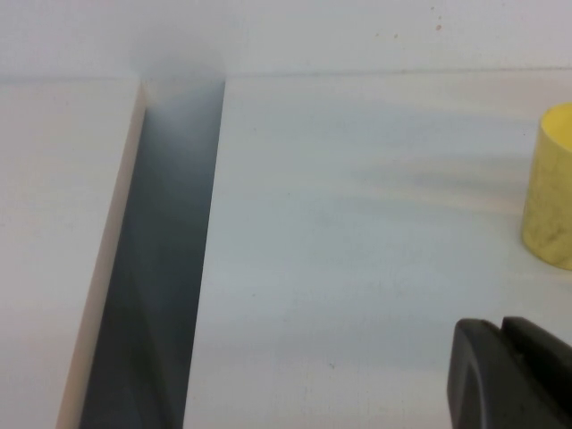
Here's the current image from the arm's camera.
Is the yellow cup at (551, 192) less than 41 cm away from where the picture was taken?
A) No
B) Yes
B) Yes
